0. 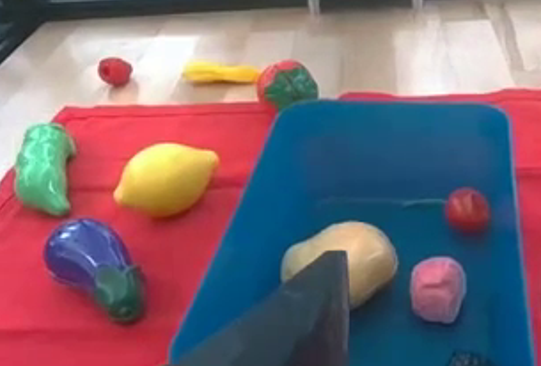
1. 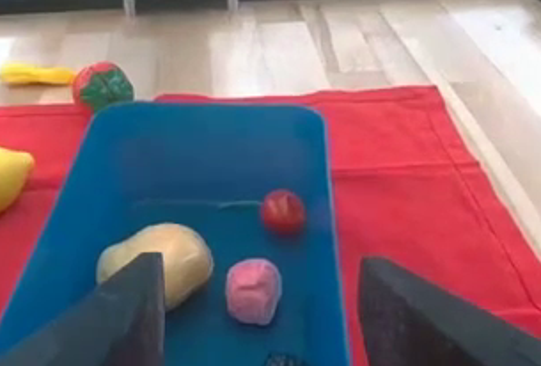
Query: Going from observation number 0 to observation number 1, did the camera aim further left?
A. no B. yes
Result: A
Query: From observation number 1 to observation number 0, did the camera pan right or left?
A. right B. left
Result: B
